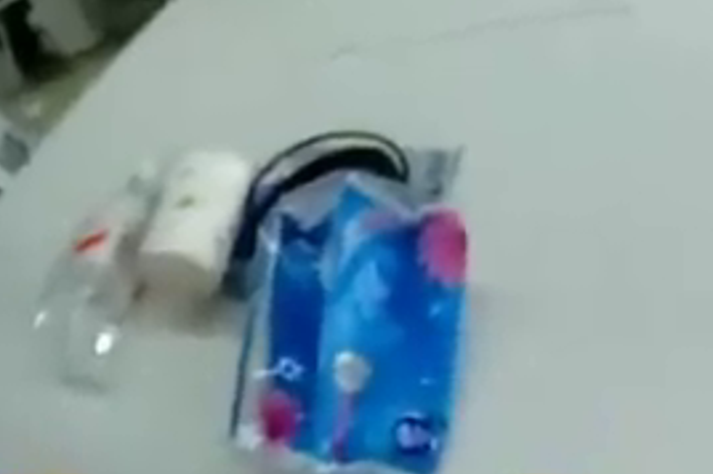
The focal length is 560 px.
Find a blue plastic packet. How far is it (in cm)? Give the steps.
Position in the image: (349, 350)
Edges: (332, 471), (380, 185)
Size in pixels = √((380 − 332)² + (471 − 185)²) = 290 px
Physical size ≈ 13.5 cm
Distance from the camera = focal length × physical size ÷ size in pixels = 560 × 13.5 ÷ 290 = 26.1 cm
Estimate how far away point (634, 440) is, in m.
0.192
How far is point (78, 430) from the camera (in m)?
0.332
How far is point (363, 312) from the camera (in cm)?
26.0
